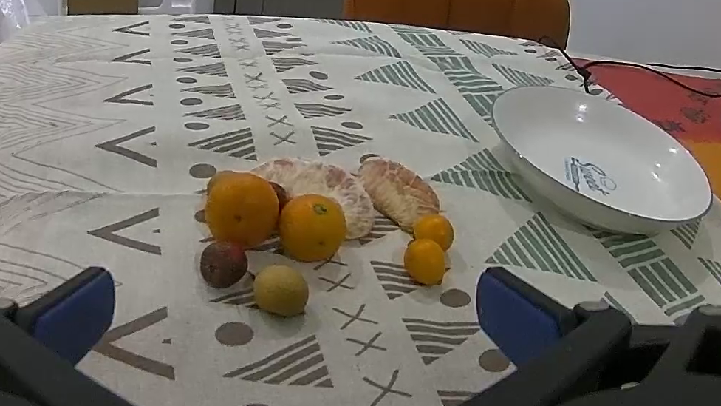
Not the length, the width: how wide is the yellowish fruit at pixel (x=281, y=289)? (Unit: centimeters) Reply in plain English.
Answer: I'd say 2.8cm.
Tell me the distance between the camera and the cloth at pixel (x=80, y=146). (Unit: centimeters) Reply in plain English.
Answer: Close to 37.7cm.
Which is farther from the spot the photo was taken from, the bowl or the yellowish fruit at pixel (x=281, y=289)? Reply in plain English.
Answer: I'd go with the bowl.
